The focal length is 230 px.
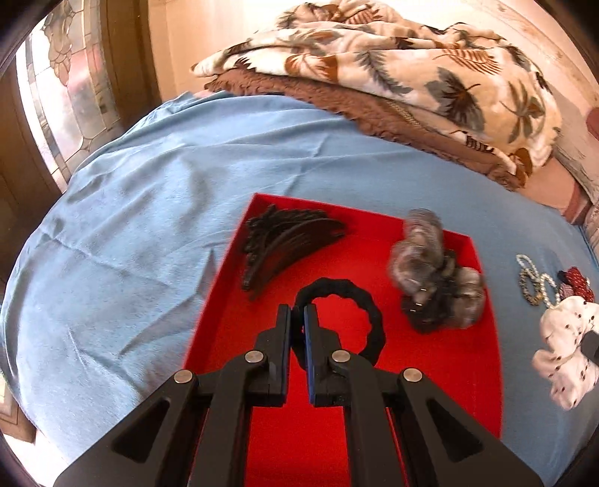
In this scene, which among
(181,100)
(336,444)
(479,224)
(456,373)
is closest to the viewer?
(336,444)

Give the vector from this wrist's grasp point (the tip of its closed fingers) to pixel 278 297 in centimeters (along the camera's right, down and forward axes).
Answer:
(-1.5, 0.1, 5.1)

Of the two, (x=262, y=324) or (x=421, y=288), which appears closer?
(x=421, y=288)

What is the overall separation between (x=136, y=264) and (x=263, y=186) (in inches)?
6.83

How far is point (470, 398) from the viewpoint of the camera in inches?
4.99

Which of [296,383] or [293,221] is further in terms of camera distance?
[293,221]

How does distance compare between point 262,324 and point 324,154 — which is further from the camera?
point 324,154

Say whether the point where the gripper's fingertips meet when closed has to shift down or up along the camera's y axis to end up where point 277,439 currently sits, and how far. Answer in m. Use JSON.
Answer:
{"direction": "down", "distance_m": 0.090}

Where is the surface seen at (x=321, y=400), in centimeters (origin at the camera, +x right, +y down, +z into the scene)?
(0.8, 4.8, 6.3)

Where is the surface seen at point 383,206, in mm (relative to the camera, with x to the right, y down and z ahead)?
(106, -57, 268)

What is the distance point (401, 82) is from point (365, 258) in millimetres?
348

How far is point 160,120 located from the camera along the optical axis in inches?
14.47

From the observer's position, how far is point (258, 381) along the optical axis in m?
0.069

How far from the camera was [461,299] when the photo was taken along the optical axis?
5.71 inches

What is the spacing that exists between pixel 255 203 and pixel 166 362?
6.21 inches

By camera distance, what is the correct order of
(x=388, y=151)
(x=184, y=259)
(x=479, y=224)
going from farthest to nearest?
(x=388, y=151) → (x=479, y=224) → (x=184, y=259)

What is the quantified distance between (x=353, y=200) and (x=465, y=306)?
0.585ft

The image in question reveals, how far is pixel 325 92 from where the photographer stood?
395 mm

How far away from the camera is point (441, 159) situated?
1.248ft

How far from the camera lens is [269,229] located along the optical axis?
179mm

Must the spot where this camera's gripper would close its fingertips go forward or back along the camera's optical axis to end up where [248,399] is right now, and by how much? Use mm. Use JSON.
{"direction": "back", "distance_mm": 66}

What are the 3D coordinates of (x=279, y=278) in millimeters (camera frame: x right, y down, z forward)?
(-16, 22, 191)

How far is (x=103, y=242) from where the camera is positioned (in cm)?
20.6

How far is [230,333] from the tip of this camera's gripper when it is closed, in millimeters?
64

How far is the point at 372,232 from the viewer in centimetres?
22.0

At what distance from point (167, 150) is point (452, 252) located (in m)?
0.431

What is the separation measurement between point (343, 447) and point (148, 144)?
0.522 meters
